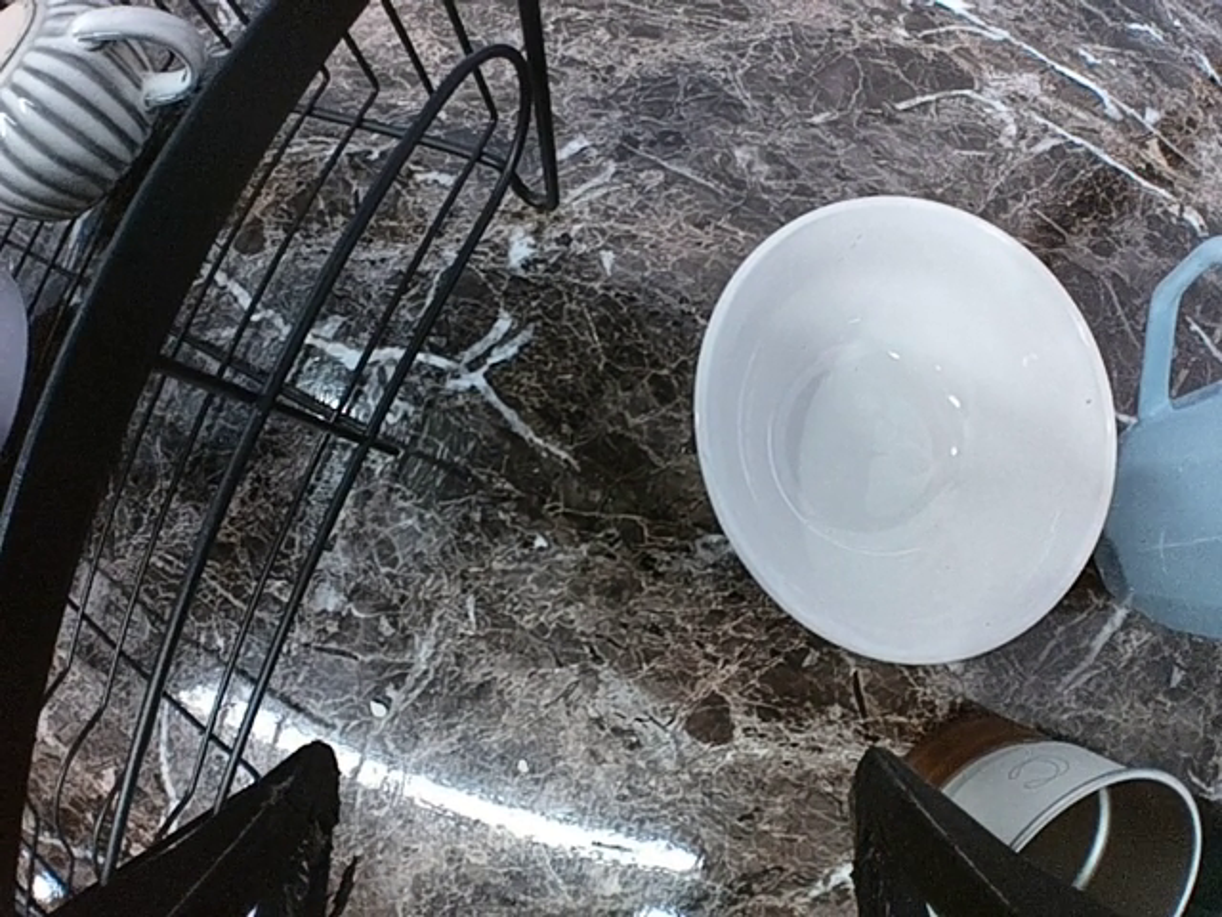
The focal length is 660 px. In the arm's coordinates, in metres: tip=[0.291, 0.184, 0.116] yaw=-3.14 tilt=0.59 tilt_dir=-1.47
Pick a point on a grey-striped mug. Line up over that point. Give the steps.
Grey-striped mug: pixel (83, 90)
Where the gripper would land: (619, 673)
Offset right in the picture ≈ -0.196 m
Offset up in the picture ≈ 0.202 m
Picture right, in the arm's axes = (cos(yaw), sin(yaw)) = (cos(-3.14), sin(-3.14)) = (-1.000, -0.002)
Picture up, in the arm's axes = (-sin(yaw), cos(yaw)) = (0.002, -1.000)
Move = offset right × picture right + offset up × picture up = -0.196 × (-1.000, -0.002) + 0.202 × (0.002, -1.000) = (0.196, -0.202) m
Goal = tip + move = (0.291, 0.184) + (0.196, -0.202) = (0.487, -0.018) m
Length of the move = √(0.196² + (-0.202)²) = 0.281 m
Lined up to begin with (within 0.02 m)? 0.281 ≥ 0.02, so no
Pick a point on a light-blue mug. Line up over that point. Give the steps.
Light-blue mug: pixel (1159, 549)
Where the gripper would land: (619, 673)
Offset right in the picture ≈ 0.159 m
Offset up in the picture ≈ 0.032 m
Picture right, in the arm's axes = (cos(yaw), sin(yaw)) = (cos(-3.14), sin(-3.14)) = (-1.000, -0.002)
Picture up, in the arm's axes = (-sin(yaw), cos(yaw)) = (0.002, -1.000)
Move = offset right × picture right + offset up × picture up = 0.159 × (-1.000, -0.002) + 0.032 × (0.002, -1.000) = (-0.159, -0.032) m
Goal = tip + move = (0.291, 0.184) + (-0.159, -0.032) = (0.132, 0.152) m
Length of the move = √((-0.159)² + (-0.032)²) = 0.162 m
Lined up to begin with (within 0.02 m)? 0.162 ≥ 0.02, so no
